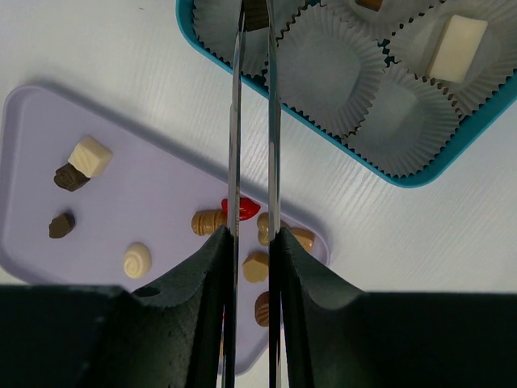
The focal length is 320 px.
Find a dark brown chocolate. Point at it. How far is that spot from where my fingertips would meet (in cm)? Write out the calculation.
Where the fingertips would meet: at (253, 231), depth ≈ 14.9 cm
Dark brown chocolate: at (257, 13), depth ≈ 17.4 cm
Forward = object depth − fingertip depth = 17.4 − 14.9 = 2.5 cm
Right of the fingertips ≈ 0.1 cm
Down from the fingertips ≈ -11.8 cm
Straight-line distance = √(forward² + right² + down²) = √(2.5² + 0.1² + (-11.8)²) = 12.1 cm
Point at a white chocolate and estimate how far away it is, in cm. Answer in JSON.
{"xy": [457, 48], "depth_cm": 19.2}
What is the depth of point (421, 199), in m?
0.25
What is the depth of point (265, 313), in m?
0.30
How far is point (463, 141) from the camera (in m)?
0.18
